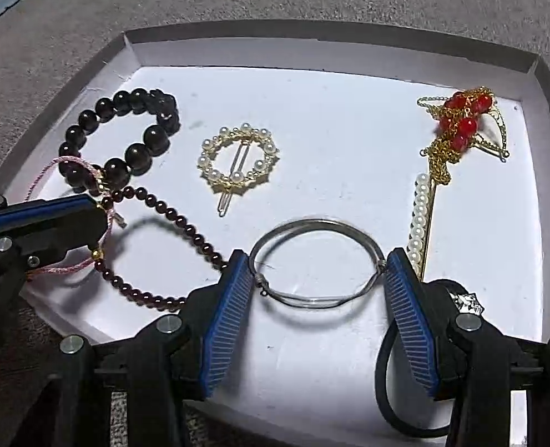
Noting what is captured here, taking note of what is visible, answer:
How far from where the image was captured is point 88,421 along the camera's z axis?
0.058 m

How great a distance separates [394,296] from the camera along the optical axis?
0.354ft

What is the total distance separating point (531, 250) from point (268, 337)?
0.116 metres

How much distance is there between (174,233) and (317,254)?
0.219 feet

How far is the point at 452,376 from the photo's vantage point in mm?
62

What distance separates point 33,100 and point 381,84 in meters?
0.307

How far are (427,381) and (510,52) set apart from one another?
0.168 m

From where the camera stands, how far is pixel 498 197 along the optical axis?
13.2 centimetres

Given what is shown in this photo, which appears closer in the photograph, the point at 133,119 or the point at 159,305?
the point at 159,305

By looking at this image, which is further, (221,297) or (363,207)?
(363,207)

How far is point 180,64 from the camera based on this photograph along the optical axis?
0.735 ft

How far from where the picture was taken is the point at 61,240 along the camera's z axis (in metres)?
0.120

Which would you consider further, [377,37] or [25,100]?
[25,100]

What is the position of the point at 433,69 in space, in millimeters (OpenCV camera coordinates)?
(88, -85, 162)

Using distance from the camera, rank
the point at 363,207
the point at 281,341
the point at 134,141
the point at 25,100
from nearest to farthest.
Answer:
the point at 281,341
the point at 363,207
the point at 134,141
the point at 25,100

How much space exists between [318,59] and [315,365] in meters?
0.165

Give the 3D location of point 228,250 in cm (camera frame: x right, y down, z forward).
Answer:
(-2.0, 1.2, 14.8)

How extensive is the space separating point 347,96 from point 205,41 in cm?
10.4

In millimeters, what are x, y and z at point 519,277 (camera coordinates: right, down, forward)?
(98, 26, 113)

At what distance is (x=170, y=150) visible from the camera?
18.3 cm

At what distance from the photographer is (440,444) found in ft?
0.295

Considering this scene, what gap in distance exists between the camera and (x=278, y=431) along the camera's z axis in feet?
0.349

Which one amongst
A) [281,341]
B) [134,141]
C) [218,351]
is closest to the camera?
[218,351]
